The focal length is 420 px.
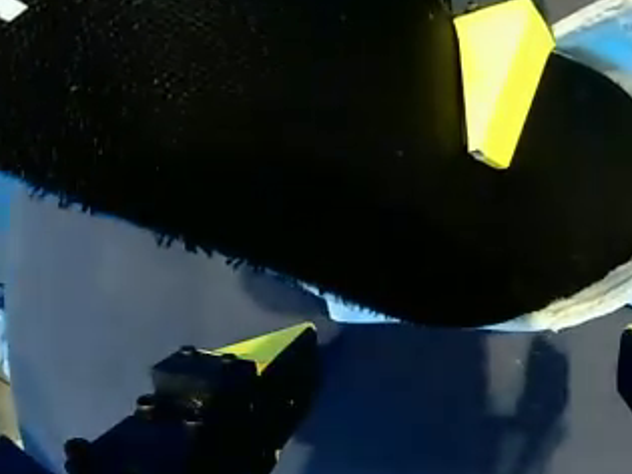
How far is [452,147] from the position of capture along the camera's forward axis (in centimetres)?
8.4

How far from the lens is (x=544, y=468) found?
167mm

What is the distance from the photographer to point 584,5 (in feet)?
0.62

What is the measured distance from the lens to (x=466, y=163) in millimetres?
88

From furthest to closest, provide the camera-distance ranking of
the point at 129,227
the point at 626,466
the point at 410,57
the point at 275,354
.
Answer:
the point at 129,227 → the point at 626,466 → the point at 275,354 → the point at 410,57

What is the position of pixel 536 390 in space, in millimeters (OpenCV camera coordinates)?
(98, 78, 174)

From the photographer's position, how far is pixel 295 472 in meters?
0.20

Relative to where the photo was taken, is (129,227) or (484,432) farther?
(129,227)

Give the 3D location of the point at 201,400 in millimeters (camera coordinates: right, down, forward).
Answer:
(-23, 29, 71)

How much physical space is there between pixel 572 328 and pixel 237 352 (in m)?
0.16

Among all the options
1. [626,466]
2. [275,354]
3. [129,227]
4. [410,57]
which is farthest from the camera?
[129,227]

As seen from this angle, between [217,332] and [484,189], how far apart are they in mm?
167

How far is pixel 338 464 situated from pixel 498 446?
0.261ft

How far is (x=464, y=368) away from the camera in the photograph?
7.26 inches

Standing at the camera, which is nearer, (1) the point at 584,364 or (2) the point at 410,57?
(2) the point at 410,57

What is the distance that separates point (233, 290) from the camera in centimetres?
21.8

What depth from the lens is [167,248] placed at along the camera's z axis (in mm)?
229

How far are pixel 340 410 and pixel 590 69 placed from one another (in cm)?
18.2

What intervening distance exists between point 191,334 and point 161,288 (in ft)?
0.10

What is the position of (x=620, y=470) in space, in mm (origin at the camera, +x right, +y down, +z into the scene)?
(141, 133, 155)

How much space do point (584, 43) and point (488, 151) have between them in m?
0.05

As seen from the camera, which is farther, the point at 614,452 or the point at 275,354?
the point at 614,452

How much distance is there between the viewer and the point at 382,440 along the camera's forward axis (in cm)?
19.0
